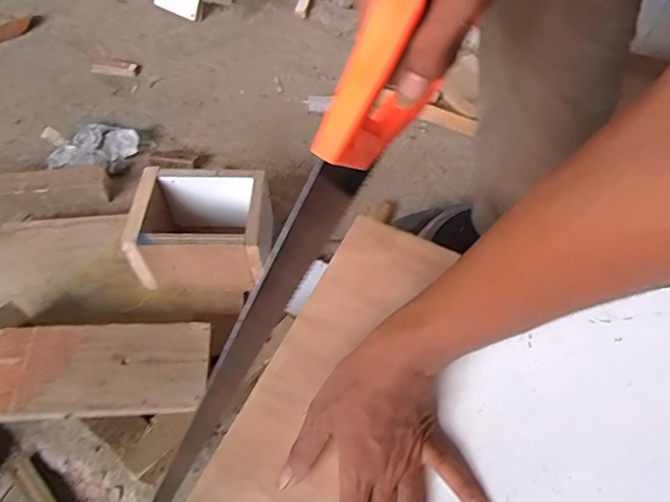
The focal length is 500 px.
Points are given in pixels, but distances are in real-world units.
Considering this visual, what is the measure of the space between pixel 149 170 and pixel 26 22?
28.21 inches

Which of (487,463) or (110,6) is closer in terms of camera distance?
(487,463)

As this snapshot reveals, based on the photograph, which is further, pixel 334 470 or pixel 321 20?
pixel 321 20

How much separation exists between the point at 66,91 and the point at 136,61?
0.492 feet

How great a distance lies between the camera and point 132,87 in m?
1.001

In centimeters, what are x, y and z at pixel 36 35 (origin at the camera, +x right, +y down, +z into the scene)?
(-62.1, -45.1, 108.8)

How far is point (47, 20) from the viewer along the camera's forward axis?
1125 mm

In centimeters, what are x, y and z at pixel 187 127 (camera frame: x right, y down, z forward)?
(-26.6, -22.5, 92.8)

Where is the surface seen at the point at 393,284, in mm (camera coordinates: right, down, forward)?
(52, 29, 436)

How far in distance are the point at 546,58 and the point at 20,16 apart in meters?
1.171

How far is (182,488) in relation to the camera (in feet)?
1.889

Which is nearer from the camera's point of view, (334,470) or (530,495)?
(530,495)

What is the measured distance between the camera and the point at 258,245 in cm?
59.9

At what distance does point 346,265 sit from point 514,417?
0.624ft

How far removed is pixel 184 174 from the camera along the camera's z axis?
2.177ft

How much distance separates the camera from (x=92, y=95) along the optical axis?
3.193 feet

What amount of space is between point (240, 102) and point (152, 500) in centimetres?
70.9

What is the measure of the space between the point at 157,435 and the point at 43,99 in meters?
0.719

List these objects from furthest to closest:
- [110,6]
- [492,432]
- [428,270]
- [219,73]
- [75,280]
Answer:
[110,6] > [219,73] > [75,280] > [428,270] > [492,432]

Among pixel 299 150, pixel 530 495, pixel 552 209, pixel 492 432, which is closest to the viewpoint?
pixel 552 209

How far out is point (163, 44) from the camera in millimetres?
1083

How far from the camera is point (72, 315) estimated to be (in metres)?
0.666

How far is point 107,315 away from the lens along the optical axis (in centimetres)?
66.8
